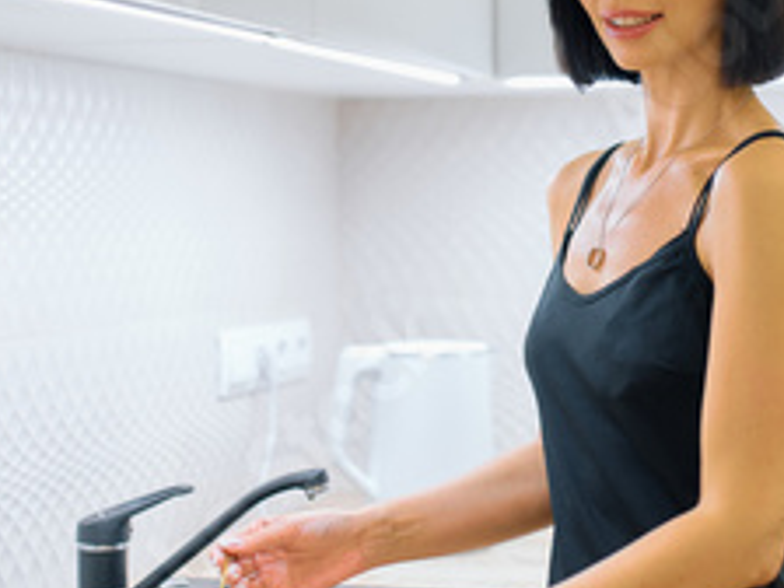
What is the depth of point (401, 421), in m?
2.139
